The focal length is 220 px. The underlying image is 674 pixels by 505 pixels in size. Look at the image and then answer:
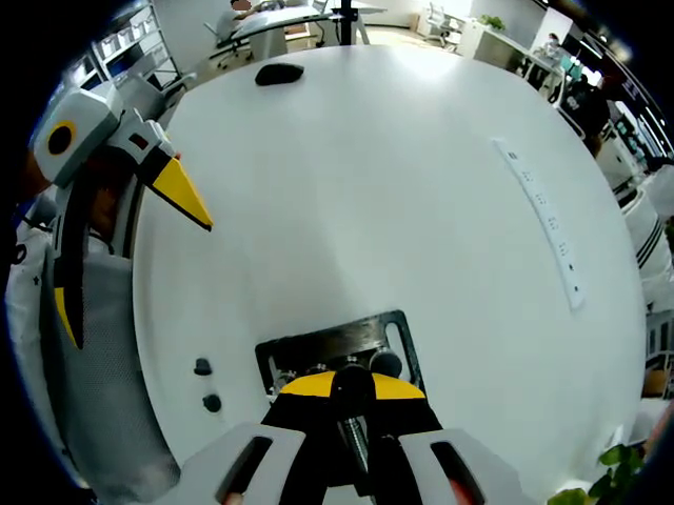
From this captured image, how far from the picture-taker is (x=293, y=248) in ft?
0.69

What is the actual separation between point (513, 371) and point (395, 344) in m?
0.15

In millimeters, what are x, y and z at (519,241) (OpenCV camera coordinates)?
(215, -36, 219)

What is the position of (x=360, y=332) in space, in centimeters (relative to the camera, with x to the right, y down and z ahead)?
(0.9, 4.3, 14.9)

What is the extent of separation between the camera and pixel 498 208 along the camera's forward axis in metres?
0.23

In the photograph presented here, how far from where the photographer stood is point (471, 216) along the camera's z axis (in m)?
0.23

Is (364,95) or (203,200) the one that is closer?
(203,200)

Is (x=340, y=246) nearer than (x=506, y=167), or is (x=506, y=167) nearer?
(x=340, y=246)

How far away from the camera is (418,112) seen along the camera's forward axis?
0.27 meters

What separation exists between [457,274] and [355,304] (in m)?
0.11

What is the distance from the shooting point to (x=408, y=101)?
28.2cm

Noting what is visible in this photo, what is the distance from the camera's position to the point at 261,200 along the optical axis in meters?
0.23

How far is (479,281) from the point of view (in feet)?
0.67

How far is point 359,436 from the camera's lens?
0.13m

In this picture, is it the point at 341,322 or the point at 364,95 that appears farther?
the point at 364,95

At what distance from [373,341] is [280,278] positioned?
0.11 meters

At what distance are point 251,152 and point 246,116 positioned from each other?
10.0 cm
